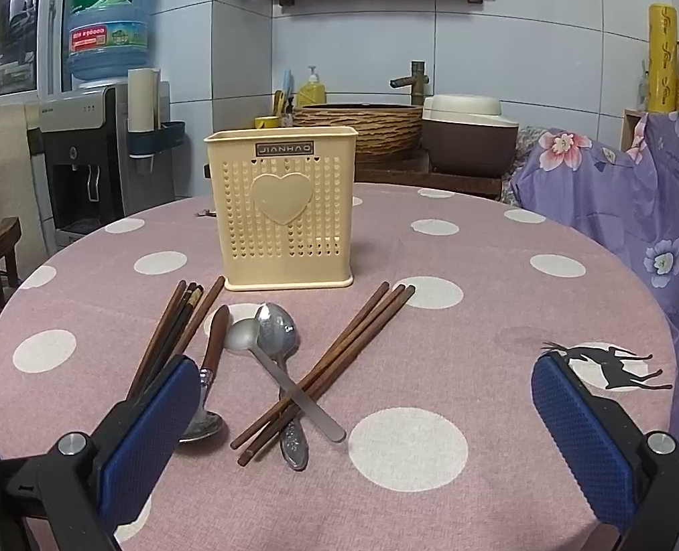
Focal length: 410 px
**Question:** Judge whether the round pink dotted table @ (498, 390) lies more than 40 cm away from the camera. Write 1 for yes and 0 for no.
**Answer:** 0

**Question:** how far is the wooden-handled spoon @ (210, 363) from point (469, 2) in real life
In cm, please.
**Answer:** 136.1 cm

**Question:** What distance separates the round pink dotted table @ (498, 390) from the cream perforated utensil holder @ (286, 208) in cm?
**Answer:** 24.6 cm

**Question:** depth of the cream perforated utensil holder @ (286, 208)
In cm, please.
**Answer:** 38.3 cm

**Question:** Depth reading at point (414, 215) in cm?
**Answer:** 63.7 cm

